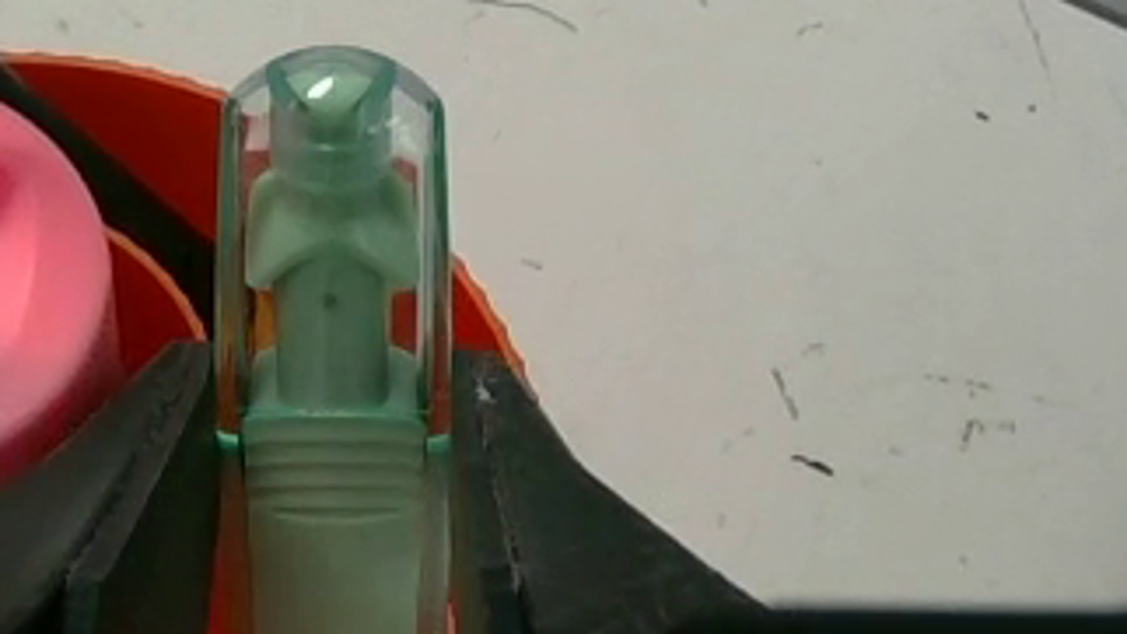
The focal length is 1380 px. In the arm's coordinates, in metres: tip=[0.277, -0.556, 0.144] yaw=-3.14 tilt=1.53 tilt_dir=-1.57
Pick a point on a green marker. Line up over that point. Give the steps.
Green marker: at (330, 148)
Where the gripper would land: (337, 378)
Gap right in the image ≈ -0.004 m
Gap up in the image ≈ 0.003 m
Image right, in the arm's axes = (cos(yaw), sin(yaw)) = (cos(-3.14), sin(-3.14)) = (-1.000, -0.002)
Image up, in the arm's axes = (-sin(yaw), cos(yaw)) = (0.002, -1.000)
Move = gap right × image right + gap up × image up = -0.004 × (-1.000, -0.002) + 0.003 × (0.002, -1.000) = (0.004, -0.003) m
New position = tip + move = (0.277, -0.556) + (0.004, -0.003) = (0.281, -0.559) m
Length of the move = √(0.004² + (-0.003)²) = 0.005 m
Lined up to begin with (within 0.02 m)? 0.005 < 0.02, so yes
